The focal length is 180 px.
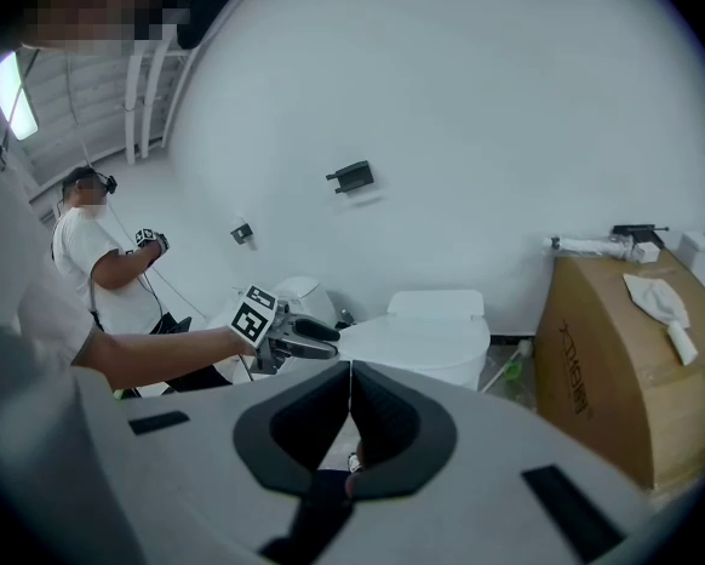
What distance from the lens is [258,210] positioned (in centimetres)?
116.0

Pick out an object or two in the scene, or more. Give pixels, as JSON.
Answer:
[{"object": "toilet", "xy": [431, 332]}]

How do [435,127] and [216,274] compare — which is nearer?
[435,127]

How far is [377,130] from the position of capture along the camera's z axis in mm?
580

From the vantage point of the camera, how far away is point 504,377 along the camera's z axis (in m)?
0.734

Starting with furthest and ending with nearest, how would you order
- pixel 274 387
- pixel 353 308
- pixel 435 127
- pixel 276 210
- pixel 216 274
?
pixel 216 274 > pixel 353 308 > pixel 276 210 > pixel 435 127 > pixel 274 387

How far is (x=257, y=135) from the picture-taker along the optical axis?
798 millimetres

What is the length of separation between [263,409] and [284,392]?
0.55 inches

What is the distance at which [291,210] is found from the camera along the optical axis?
1.026m

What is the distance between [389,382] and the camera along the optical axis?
0.082m

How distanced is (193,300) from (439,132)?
290.9cm

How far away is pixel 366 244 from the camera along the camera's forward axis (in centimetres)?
93.2

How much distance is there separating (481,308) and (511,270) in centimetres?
25.8

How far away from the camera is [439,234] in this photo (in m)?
0.728

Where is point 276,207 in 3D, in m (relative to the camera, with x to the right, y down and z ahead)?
(-0.488, -0.477, 1.069)

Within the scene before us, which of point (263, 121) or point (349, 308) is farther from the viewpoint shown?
point (349, 308)

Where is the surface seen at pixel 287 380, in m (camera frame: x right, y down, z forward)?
(-0.032, 0.049, 0.082)

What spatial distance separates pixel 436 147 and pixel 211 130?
1539 mm
